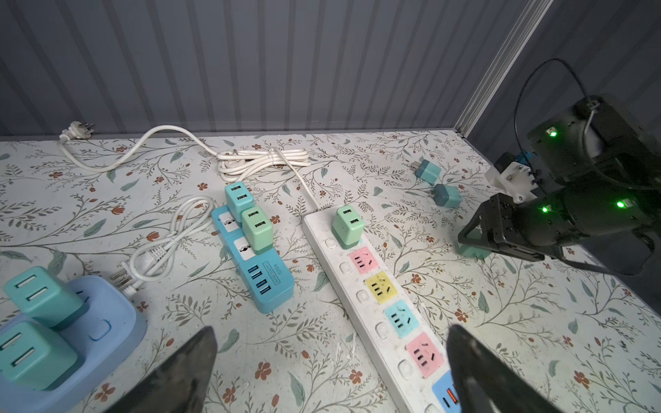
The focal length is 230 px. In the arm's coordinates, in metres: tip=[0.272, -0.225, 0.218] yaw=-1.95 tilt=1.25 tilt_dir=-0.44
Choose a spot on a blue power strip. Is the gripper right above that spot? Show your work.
Blue power strip: pixel (265, 273)
Going straight down, the gripper lands at: (293, 409)
Gap right in the image ~ -0.050 m
Gap up in the image ~ 0.123 m
Image right, in the arm's axes = (cos(yaw), sin(yaw)) = (cos(-1.95), sin(-1.95)) = (-0.370, -0.929)
Image up, in the arm's axes = (-sin(yaw), cos(yaw)) = (0.929, -0.370)
Move = gap right * image right + gap up * image up = -0.050 * (-0.370, -0.929) + 0.123 * (0.929, -0.370) = (0.133, 0.001) m
Goal = tip + move = (0.272, -0.225) + (0.133, 0.001) = (0.405, -0.224) m
Distance to move = sqrt(0.133**2 + 0.001**2) = 0.133 m
Lined up (within 0.02 m)? 0.133 >= 0.02, so no
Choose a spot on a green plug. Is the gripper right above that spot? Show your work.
Green plug: pixel (347, 227)
Going straight down, the gripper lands at: (293, 409)
Gap right in the image ~ 0.049 m
Gap up in the image ~ 0.170 m
Image right, in the arm's axes = (cos(yaw), sin(yaw)) = (cos(-1.95), sin(-1.95)) = (-0.370, -0.929)
Image up, in the arm's axes = (-sin(yaw), cos(yaw)) = (0.929, -0.370)
Move = gap right * image right + gap up * image up = 0.049 * (-0.370, -0.929) + 0.170 * (0.929, -0.370) = (0.140, -0.108) m
Goal = tip + move = (0.272, -0.225) + (0.140, -0.108) = (0.412, -0.333) m
Distance to move = sqrt(0.140**2 + (-0.108)**2) = 0.177 m
Lined up (within 0.02 m)? 0.177 >= 0.02, so no
